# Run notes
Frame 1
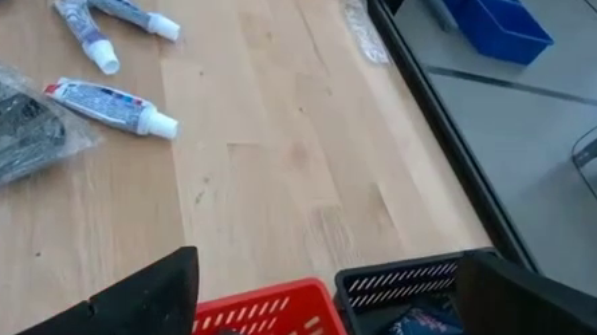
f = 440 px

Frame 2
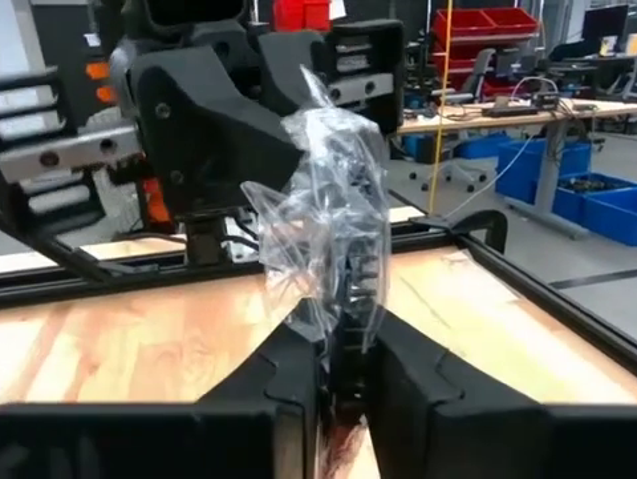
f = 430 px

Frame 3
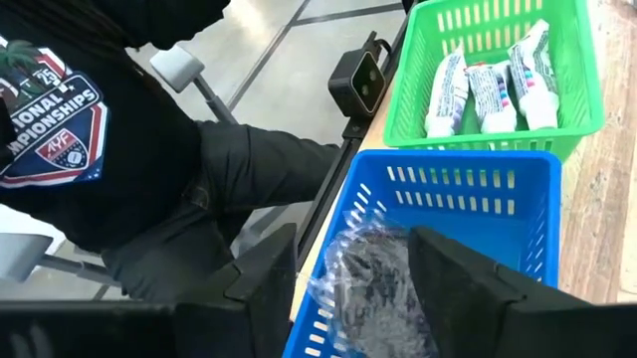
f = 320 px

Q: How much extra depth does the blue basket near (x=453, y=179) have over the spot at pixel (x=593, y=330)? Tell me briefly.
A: Something like 15.2 centimetres.
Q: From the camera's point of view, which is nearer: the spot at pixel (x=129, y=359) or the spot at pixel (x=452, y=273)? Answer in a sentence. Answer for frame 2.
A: The spot at pixel (x=129, y=359) is closer.
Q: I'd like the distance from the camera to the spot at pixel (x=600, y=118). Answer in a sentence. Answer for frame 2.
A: Its depth is about 246.5 centimetres.
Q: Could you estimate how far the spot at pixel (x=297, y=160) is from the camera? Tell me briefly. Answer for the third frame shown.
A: Looks like 74.5 centimetres.
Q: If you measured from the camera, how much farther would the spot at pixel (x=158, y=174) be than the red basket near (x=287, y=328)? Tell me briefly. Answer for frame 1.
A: Just about 5.2 centimetres.
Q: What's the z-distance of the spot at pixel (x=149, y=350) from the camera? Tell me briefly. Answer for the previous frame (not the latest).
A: 42.9 centimetres from the camera.
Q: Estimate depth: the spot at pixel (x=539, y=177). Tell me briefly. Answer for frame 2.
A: 290.3 centimetres.
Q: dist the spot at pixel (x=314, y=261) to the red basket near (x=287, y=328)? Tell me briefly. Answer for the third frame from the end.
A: Roughly 7.1 centimetres.
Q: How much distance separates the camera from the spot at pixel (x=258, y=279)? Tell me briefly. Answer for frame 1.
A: About 29.7 centimetres.
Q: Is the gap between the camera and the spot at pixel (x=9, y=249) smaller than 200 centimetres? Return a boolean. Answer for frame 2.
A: False
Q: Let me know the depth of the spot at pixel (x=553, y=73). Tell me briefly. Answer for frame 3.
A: Looks like 22.3 centimetres.
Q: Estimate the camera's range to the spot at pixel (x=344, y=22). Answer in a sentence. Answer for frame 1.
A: Its depth is about 56.9 centimetres.
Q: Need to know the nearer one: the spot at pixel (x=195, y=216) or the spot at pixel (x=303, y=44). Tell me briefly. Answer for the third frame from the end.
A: the spot at pixel (x=195, y=216)
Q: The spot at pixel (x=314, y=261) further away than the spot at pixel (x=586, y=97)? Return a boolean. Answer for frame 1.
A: False
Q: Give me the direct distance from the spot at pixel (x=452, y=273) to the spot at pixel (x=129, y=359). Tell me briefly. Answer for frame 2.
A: approx 39.8 centimetres
